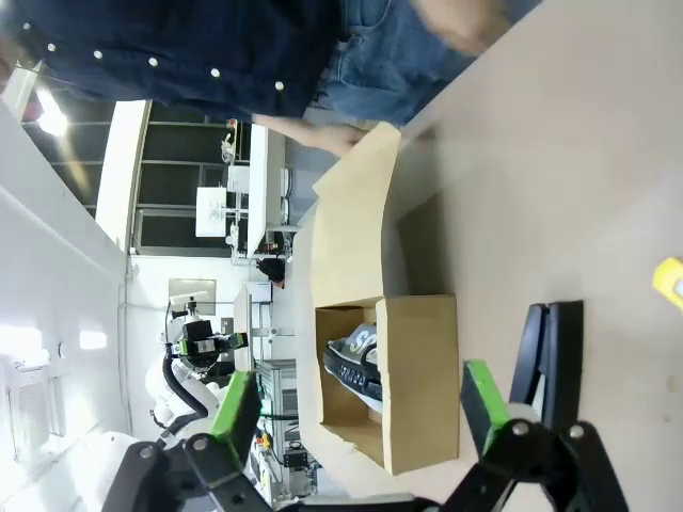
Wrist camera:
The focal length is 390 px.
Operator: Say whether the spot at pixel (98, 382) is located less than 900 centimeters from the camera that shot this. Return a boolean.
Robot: true
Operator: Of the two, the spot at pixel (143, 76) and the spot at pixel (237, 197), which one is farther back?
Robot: the spot at pixel (237, 197)
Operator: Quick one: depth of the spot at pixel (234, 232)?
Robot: 461 centimeters
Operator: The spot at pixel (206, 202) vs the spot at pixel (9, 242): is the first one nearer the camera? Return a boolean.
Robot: false
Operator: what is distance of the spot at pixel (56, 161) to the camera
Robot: 424 centimeters
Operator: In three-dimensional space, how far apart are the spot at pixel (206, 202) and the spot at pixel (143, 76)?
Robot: 440 centimeters
